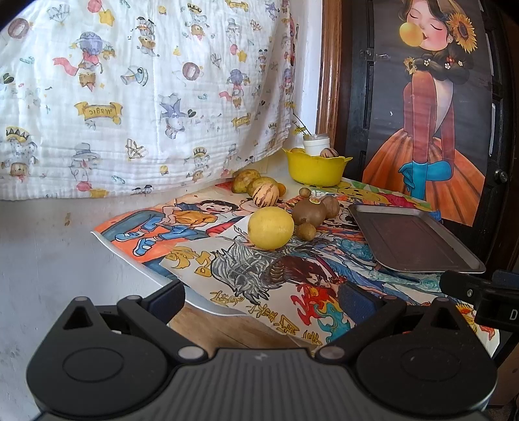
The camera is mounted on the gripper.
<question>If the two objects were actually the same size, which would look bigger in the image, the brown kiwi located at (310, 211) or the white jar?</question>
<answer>The brown kiwi</answer>
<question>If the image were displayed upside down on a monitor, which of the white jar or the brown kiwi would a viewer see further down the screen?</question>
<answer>The white jar</answer>
